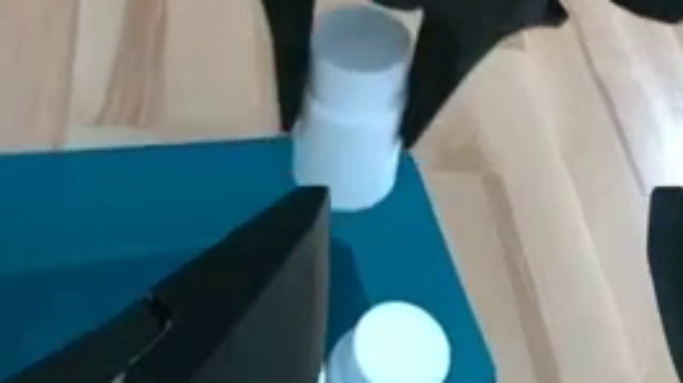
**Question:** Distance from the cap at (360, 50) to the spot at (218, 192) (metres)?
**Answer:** Approximately 0.114 metres.

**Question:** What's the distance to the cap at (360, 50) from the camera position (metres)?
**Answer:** Approximately 0.276 metres.

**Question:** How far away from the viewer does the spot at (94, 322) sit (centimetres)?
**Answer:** Approximately 35.3 centimetres.

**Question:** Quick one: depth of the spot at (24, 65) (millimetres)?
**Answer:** Approximately 413 millimetres.

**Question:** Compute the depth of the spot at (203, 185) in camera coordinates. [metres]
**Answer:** Approximately 0.354 metres.

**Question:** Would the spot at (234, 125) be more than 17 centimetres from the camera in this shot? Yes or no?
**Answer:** Yes.

